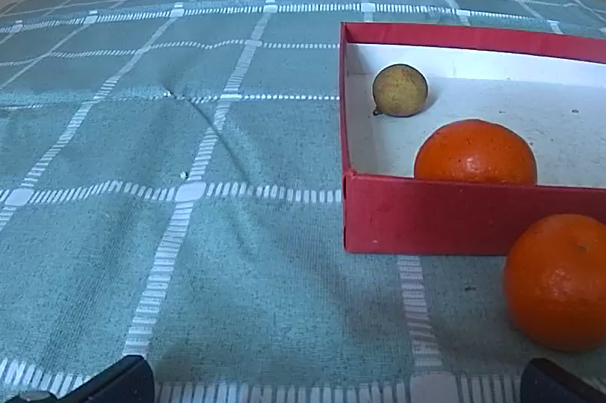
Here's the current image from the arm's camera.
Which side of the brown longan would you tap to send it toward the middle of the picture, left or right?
right
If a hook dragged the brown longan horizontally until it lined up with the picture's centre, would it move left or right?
left
